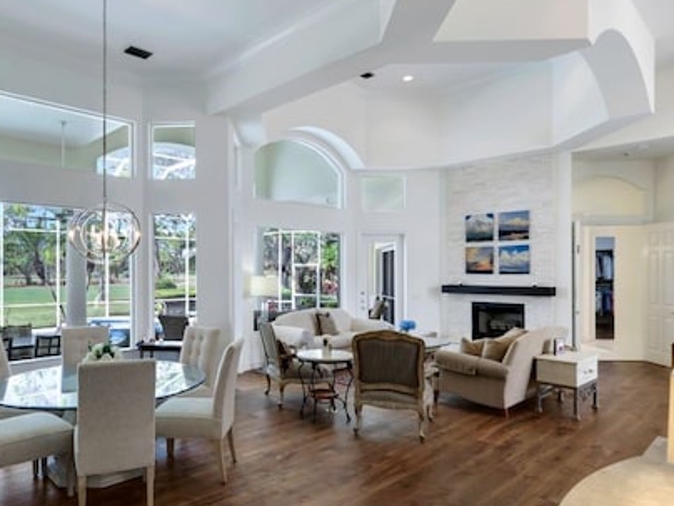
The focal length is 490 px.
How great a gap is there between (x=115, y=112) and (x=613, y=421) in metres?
6.49

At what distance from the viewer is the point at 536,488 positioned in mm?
3633

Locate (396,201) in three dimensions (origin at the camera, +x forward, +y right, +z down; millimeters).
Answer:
(9500, 1053, -942)

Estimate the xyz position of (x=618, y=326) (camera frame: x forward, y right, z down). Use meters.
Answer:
(9.10, 4.77, 1.30)

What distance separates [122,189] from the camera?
5.78m

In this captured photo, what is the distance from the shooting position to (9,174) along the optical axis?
4853mm

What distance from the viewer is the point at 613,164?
9.08 meters

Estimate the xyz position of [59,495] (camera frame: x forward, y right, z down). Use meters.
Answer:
(3.10, -1.93, 1.68)

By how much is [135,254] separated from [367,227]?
4482mm

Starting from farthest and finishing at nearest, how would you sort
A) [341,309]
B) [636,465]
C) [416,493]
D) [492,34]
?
1. [341,309]
2. [492,34]
3. [416,493]
4. [636,465]

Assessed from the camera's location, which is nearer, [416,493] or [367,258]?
[416,493]

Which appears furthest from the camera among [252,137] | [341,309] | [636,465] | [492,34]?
[341,309]

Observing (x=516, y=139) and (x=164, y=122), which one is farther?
(x=516, y=139)

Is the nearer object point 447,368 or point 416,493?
point 416,493

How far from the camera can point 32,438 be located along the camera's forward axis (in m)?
2.86

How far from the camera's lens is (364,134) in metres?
8.95

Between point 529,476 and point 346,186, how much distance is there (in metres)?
6.14

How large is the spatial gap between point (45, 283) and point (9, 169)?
1289 millimetres

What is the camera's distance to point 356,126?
8778mm

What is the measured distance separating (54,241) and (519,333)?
212 inches

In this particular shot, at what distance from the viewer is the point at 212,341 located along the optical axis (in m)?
4.40

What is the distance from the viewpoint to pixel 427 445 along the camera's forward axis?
4.42m

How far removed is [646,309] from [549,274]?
1.96m
